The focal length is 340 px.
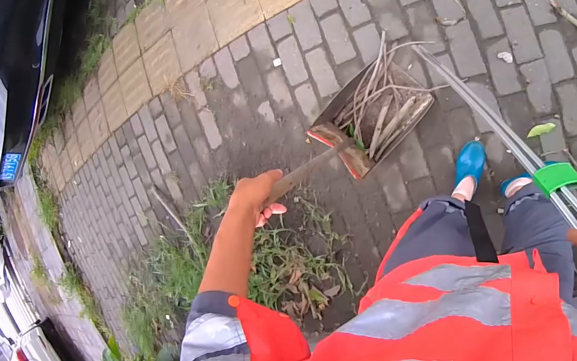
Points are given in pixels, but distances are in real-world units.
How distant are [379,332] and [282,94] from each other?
3.763 ft

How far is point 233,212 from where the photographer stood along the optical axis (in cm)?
44.8

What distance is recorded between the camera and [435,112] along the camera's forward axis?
105.2cm

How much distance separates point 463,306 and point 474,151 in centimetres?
90.2

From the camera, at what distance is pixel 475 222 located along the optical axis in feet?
1.57

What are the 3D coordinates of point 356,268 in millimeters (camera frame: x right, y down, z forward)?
(278, 369, 1366)

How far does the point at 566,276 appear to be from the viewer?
43.0 cm

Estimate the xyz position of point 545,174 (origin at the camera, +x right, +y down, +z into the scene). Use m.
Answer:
(0.426, -0.016, 0.446)

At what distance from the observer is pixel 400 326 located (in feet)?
0.94

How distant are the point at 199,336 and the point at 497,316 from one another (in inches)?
12.06

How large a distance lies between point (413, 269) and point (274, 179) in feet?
0.81

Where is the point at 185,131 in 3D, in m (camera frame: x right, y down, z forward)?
(-0.518, -0.238, 1.602)

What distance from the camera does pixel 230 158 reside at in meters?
1.54

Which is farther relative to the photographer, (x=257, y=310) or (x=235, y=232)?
(x=235, y=232)

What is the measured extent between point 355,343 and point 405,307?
69 millimetres

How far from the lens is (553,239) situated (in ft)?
1.59

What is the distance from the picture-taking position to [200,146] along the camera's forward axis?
5.270 ft

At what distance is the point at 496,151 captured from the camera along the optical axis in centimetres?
97.6

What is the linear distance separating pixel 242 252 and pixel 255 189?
0.10m
